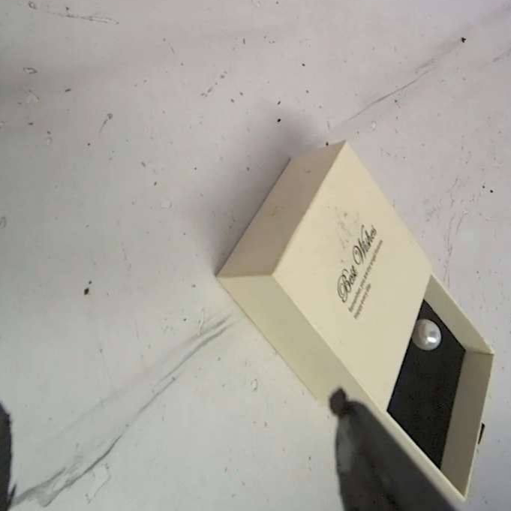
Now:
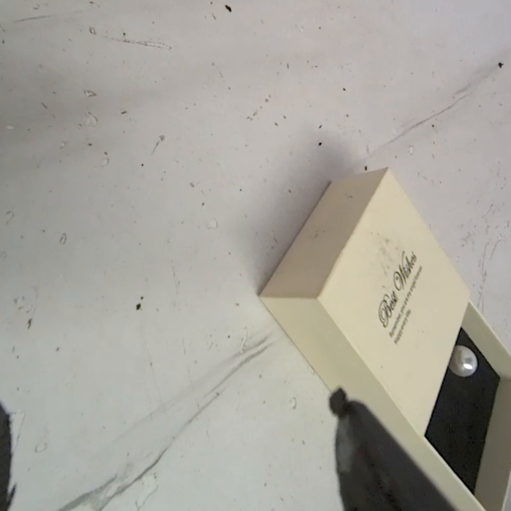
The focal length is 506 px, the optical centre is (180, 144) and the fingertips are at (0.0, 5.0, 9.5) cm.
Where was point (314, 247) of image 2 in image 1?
[271, 224]
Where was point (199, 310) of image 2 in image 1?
[152, 293]
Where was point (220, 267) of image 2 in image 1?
[174, 248]
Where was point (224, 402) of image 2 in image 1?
[181, 387]
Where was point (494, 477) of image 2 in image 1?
[460, 449]
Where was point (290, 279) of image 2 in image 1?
[246, 257]
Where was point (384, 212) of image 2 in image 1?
[342, 186]
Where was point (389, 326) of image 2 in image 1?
[348, 300]
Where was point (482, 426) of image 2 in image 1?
[448, 399]
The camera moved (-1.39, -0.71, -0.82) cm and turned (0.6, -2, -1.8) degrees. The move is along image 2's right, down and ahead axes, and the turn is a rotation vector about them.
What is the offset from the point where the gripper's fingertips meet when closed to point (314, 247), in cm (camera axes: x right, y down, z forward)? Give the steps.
Same point in image 1: (271, 224)
Lens distortion: small
Without the rotation = (271, 224) rotated by (-0.6, 2, 1.8) degrees = (287, 233)
Parallax in x = 287 - 314 = -27 px
Pixels from centre = 287 - 180 = 107 px
Depth = (focal length * move right - pixels from centre * move ahead) / parallax = (506 * (-1.39) - 107 * (-0.82)) / (-27) = (-703.34 - (-87.74)) / (-27) = -615.6 / (-27) = 22.8 cm
Right of the camera ~ 6.0 cm
Down from the camera ~ 4.3 cm
From the fingertips = (right, down, depth) - fingertips = (6.0, 4.3, 22.8) - (0.0, 5.0, 9.5) = (6.0, -0.7, 13.3) cm
Is that point where the fingertips would close? no
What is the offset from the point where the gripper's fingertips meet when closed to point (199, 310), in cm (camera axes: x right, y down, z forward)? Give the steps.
Same point in image 1: (152, 293)
Lens distortion: small
Without the rotation = (152, 293) rotated by (-0.6, 2, 1.8) degrees = (165, 298)
Parallax in x = 165 - 199 = -34 px
Pixels from centre = 165 - 180 = -15 px
Depth = (focal length * move right - pixels from centre * move ahead) / parallax = (506 * (-1.39) - (-15) * (-0.82)) / (-34) = (-703.34 - 12.3) / (-34) = -715.64 / (-34) = 21.0 cm
Right of the camera ~ 0.8 cm
Down from the camera ~ 6.4 cm
From the fingertips = (right, down, depth) - fingertips = (0.8, 6.4, 21.0) - (0.0, 5.0, 9.5) = (0.8, 1.4, 11.5) cm
Is that point where the fingertips would close? no
